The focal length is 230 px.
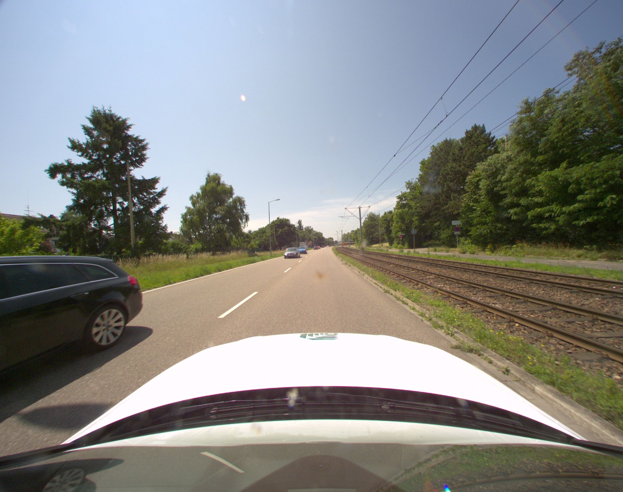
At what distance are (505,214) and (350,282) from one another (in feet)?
65.6

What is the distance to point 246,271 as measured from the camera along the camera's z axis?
15.1 metres

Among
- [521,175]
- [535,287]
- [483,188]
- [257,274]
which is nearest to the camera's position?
[535,287]

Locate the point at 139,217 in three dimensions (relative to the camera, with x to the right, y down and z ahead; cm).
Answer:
(-1899, -285, 2506)

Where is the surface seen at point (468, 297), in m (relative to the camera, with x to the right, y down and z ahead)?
(3.86, 1.31, 5.88)

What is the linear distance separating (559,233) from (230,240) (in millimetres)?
44110

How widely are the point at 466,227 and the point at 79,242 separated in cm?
4097

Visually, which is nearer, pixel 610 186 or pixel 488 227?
pixel 610 186

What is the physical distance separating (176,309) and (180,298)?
156 cm

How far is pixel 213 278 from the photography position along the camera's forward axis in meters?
11.9

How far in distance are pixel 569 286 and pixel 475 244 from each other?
22.5 metres

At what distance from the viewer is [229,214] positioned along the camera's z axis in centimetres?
3579

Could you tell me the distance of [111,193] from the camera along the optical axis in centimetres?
2290

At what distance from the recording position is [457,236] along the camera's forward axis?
3074 cm

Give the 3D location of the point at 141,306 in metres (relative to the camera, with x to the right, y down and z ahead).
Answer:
(-3.30, 1.15, 4.41)

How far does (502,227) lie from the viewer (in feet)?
70.5

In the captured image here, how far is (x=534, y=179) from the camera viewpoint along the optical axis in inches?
651

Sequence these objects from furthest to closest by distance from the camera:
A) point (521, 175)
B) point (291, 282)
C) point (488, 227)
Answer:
point (488, 227) → point (521, 175) → point (291, 282)

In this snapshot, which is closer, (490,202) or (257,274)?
(257,274)

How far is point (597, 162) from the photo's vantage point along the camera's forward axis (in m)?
12.9

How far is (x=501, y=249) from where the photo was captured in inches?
842

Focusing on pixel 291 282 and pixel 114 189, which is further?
pixel 114 189

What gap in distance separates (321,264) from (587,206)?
17808 millimetres
